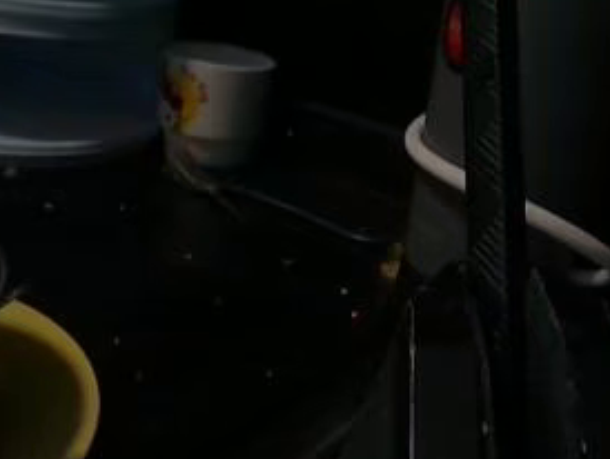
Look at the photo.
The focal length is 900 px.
Input: Which one is closer to the lens, point (x=366, y=208) or point (x=591, y=448), in this image?
Output: Point (x=591, y=448).
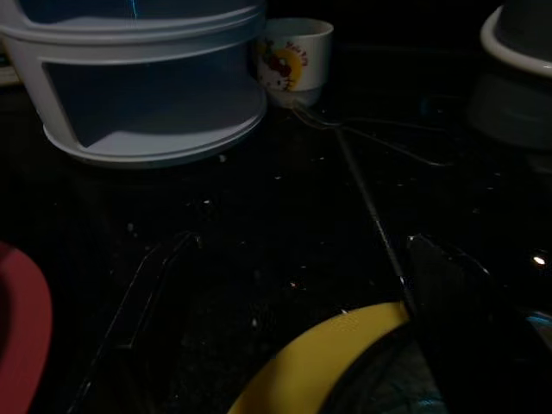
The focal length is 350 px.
Input: Which one is closer to the lens, the printed cup at (x=295, y=56) or point (x=28, y=323), in this image?
Output: Point (x=28, y=323).
